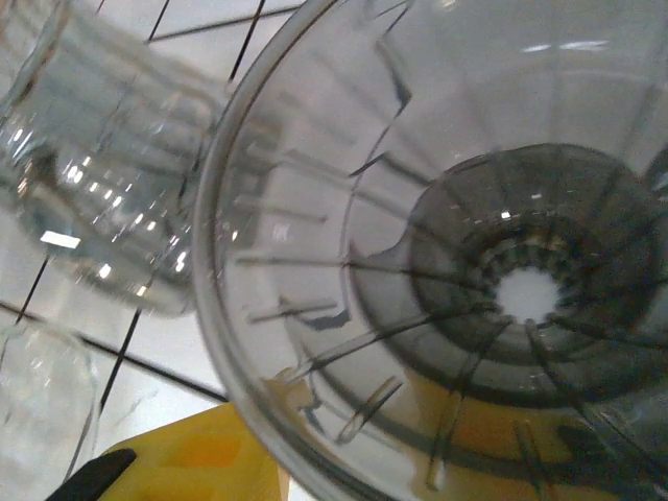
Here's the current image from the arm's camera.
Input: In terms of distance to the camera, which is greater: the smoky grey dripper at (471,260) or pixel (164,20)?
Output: That's pixel (164,20).
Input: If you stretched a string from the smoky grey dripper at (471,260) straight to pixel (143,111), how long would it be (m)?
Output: Around 0.116 m.
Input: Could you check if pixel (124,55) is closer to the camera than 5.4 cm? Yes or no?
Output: No.
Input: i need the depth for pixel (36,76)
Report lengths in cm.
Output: Roughly 11.1 cm from the viewpoint.
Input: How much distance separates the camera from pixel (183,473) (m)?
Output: That's 0.058 m.
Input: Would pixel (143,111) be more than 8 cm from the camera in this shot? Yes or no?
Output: Yes.
